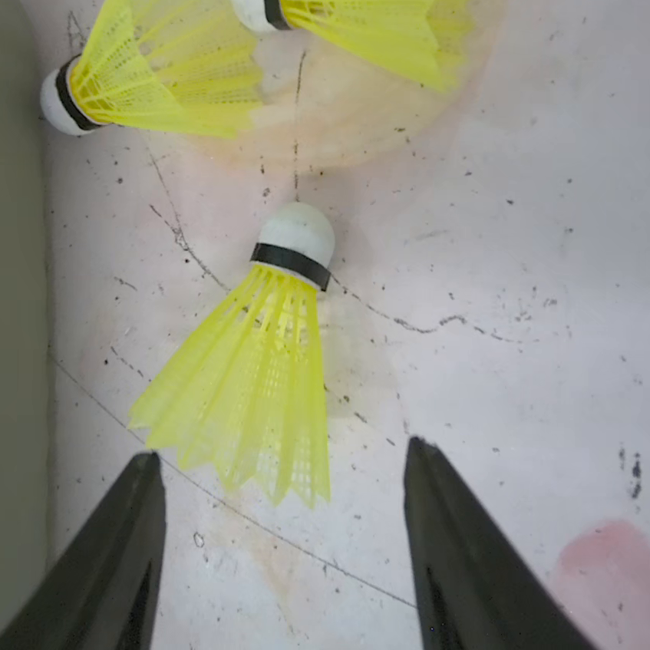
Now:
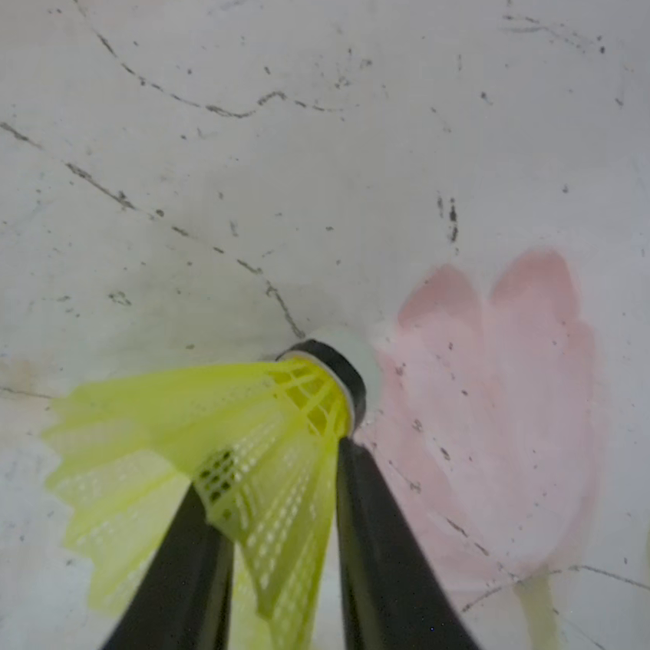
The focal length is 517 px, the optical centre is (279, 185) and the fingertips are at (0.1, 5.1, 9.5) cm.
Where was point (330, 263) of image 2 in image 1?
[493, 482]
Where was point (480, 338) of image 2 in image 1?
out of view
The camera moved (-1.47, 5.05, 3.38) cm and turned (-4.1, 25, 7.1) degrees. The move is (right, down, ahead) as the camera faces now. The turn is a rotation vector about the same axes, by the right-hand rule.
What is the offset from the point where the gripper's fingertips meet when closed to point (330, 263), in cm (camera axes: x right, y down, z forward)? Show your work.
Same point in image 1: (493, 482)
Lens distortion: small, but non-square pixels can throw off triangulation
Estimated depth ≈ 15.4 cm
Right of the camera = (x - centre x) * depth / focal length = (330 - 279) * 15.4 / 517 = 1.5 cm
Down from the camera = (y - centre y) * depth / focal length = (263 - 185) * 15.4 / 517 = 2.3 cm
From the fingertips = (right, down, depth) - fingertips = (1.5, 2.3, 15.4) - (0.1, 5.1, 9.5) = (1.4, -2.8, 5.9) cm
Between the fingers? no
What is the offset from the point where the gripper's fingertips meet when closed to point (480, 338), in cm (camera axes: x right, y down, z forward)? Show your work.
Same point in image 1: out of view, so can't triangulate
Estimated depth ≈ 16.3 cm
Right of the camera ≈ 6.3 cm
Down from the camera ≈ 4.5 cm
From the fingertips = (right, down, depth) - fingertips = (6.3, 4.5, 16.3) - (0.1, 5.1, 9.5) = (6.2, -0.6, 6.8) cm
Between the fingers? no
